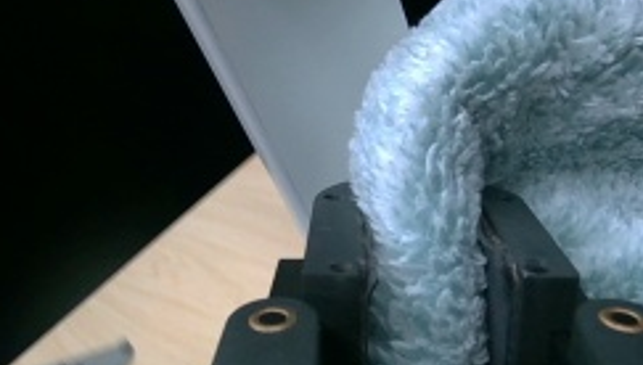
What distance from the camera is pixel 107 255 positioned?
1299 mm

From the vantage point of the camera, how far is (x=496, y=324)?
0.259 ft

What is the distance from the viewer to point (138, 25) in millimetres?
1291

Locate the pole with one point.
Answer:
(257, 33)

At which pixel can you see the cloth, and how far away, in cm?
[541,178], 10.6 cm

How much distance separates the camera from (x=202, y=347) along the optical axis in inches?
17.53

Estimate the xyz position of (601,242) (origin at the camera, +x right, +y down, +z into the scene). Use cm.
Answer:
(5.2, 1.1, 10.3)

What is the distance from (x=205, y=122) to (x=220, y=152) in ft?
0.28

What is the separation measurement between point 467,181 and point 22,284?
50.55 inches

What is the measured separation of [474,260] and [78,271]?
51.48 inches

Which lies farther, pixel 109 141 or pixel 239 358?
pixel 109 141

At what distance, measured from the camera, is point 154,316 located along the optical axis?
50.8 centimetres

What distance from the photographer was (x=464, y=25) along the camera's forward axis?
8.5cm

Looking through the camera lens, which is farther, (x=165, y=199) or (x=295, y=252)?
(x=165, y=199)

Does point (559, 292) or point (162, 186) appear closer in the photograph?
point (559, 292)

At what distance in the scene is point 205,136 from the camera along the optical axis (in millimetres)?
1431

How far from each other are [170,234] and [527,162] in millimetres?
557

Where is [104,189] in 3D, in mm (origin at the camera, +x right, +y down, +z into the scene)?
(-468, 15, 1277)

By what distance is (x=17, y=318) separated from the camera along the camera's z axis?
119.3cm
